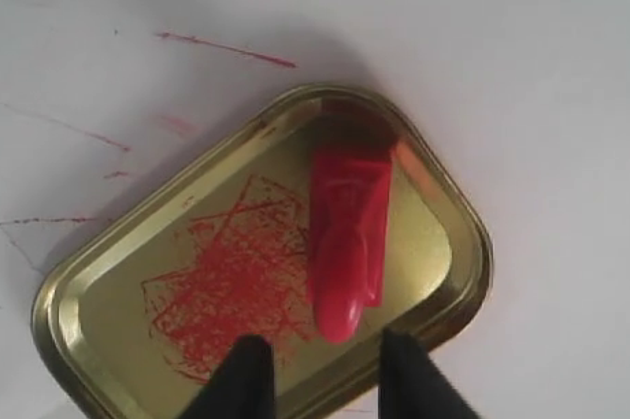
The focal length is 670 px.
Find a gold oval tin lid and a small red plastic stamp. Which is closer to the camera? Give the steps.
Gold oval tin lid: pixel (137, 316), depth: about 21.3 cm
Small red plastic stamp: pixel (351, 180), depth: about 17.2 cm
Comparison: 17.2 < 21.3
Closer to the camera: small red plastic stamp
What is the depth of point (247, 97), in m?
0.19
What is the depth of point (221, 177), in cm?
19.6
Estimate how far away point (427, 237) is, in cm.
19.5
